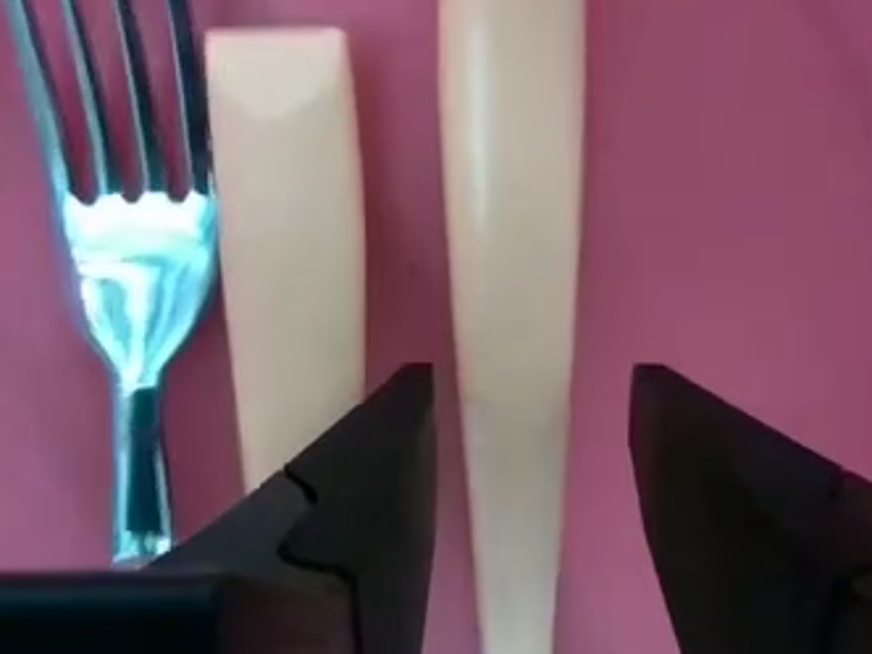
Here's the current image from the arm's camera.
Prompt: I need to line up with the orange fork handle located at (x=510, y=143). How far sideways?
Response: left: 0.3 centimeters

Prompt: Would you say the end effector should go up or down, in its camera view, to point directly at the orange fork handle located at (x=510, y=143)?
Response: up

